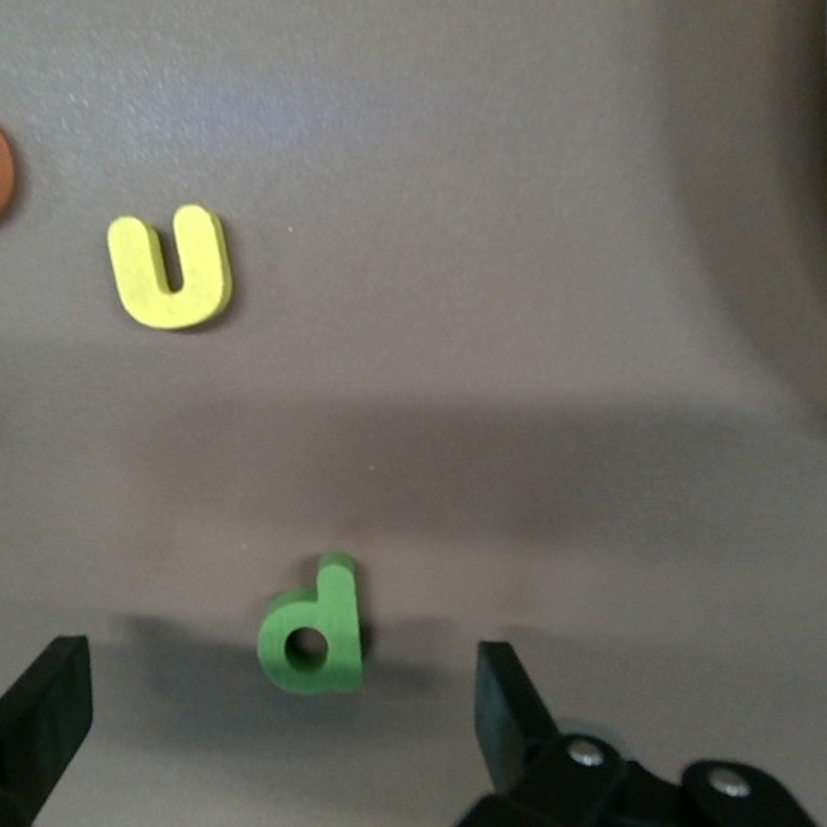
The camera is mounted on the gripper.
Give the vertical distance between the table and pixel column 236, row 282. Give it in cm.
~0.0 cm.
